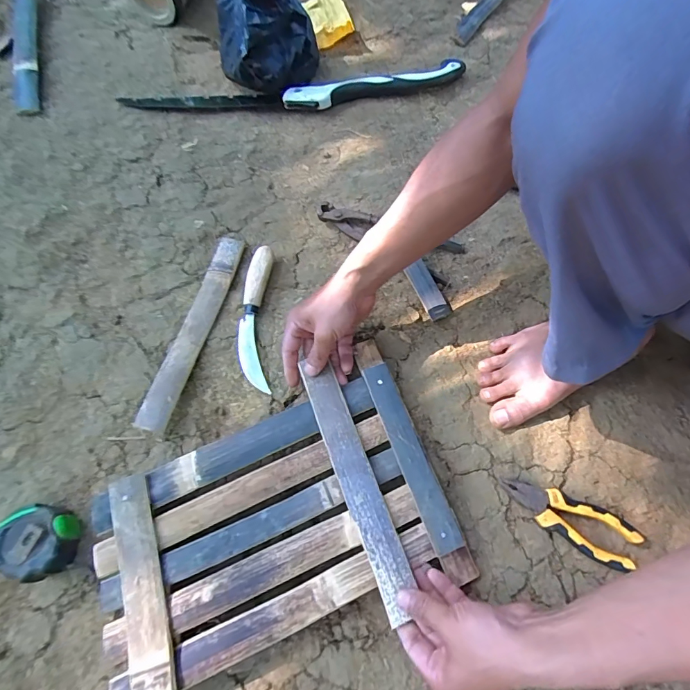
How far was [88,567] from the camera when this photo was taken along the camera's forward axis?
494mm

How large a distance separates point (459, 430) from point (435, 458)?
0.043 metres

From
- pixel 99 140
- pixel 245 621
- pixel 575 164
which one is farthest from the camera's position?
pixel 99 140

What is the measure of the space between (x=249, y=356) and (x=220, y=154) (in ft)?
1.171

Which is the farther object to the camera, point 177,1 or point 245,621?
point 177,1

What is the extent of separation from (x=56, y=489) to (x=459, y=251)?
0.586 metres

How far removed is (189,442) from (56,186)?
46.9 centimetres

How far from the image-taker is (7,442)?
1.854ft

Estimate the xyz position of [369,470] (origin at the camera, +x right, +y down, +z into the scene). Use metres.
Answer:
(0.031, 0.134, 0.458)

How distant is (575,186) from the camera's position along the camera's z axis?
17.6cm

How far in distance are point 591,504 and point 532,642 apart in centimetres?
19.2

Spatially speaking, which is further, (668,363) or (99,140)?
(99,140)

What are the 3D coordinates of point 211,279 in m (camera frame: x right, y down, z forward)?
(-0.179, -0.093, 0.590)

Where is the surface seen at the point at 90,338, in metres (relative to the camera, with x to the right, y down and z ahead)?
(-0.327, -0.013, 0.588)

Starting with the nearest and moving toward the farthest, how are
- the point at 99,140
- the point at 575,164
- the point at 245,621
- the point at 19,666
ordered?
the point at 575,164 → the point at 245,621 → the point at 19,666 → the point at 99,140

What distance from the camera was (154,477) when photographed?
50.0 centimetres

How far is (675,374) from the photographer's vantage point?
48.5cm

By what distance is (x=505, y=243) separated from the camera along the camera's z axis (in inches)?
22.39

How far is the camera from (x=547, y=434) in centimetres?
47.8

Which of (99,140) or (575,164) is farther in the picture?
(99,140)

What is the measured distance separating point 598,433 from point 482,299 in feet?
0.730

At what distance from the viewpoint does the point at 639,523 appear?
43.7cm

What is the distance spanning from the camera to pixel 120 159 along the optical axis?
2.283ft
